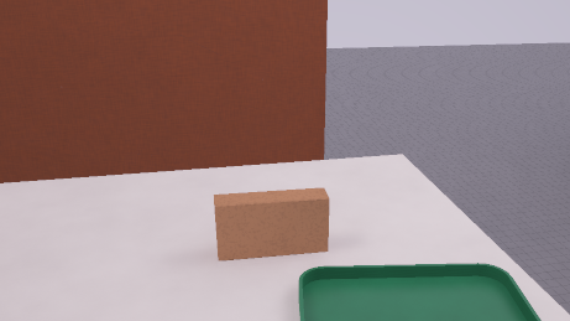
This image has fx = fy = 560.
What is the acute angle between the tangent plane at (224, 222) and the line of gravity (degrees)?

0°

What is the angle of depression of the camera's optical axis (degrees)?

22°

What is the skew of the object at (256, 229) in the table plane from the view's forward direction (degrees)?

82°

